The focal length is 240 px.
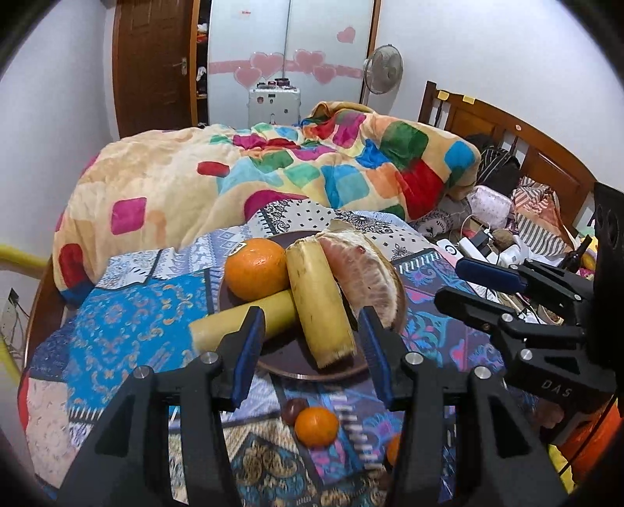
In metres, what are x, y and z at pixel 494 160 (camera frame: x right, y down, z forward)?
(0.836, -0.421, 0.808)

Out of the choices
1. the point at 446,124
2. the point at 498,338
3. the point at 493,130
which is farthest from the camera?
the point at 446,124

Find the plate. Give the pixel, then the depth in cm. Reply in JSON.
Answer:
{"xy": [289, 360], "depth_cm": 18.8}

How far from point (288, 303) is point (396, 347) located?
130mm

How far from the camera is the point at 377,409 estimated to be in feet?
0.547

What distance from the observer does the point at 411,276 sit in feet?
0.958

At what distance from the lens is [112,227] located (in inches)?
14.68

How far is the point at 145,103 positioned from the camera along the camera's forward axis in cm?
161.3

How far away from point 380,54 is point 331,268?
1.784 metres

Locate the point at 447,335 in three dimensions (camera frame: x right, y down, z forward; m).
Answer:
(0.149, 0.094, 0.225)

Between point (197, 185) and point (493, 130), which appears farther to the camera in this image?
point (493, 130)

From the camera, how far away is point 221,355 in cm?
7.7

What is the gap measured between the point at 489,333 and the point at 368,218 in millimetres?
305

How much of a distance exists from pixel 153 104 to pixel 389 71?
219.1 cm

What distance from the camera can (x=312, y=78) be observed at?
1638mm

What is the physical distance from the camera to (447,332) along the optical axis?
0.745ft

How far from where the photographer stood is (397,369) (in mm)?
72

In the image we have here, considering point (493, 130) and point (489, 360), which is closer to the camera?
point (489, 360)
